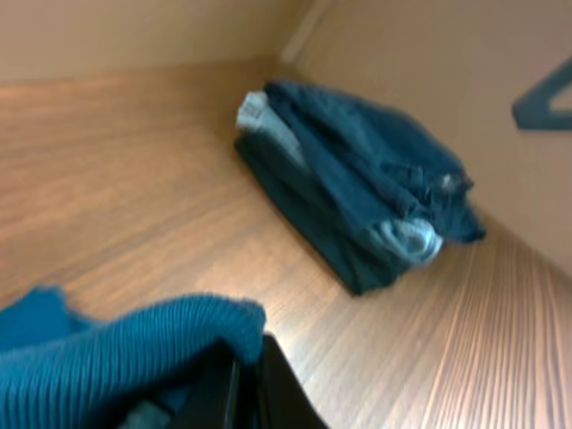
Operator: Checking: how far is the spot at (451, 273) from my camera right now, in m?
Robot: 0.527 metres
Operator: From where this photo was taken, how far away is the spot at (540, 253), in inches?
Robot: 28.4 inches
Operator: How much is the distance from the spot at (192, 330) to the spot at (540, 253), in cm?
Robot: 79.5 centimetres
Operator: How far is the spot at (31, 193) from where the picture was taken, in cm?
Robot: 29.9 centimetres
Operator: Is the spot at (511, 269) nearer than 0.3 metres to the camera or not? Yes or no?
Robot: No
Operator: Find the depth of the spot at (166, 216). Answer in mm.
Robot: 355 millimetres
